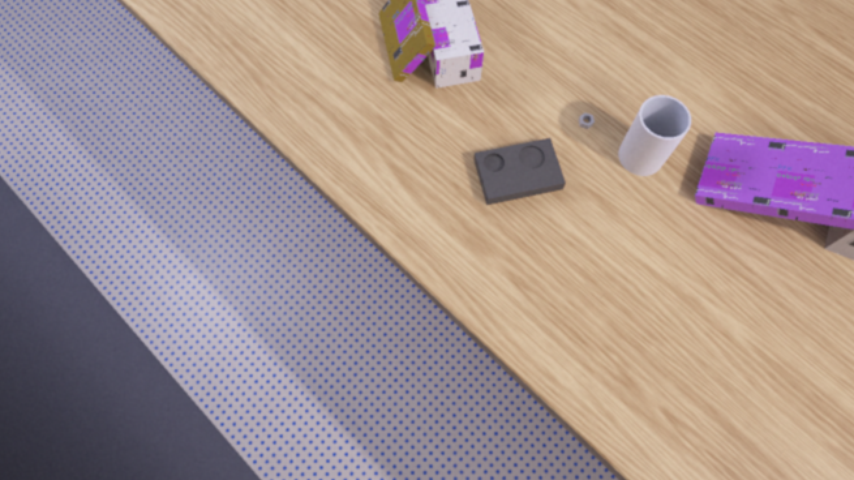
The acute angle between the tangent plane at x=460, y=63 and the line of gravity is 1 degree.
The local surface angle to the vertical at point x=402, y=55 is 35 degrees.
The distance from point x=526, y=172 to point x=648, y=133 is 13.7 cm.
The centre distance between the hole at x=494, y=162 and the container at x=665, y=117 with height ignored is 17.6 cm.
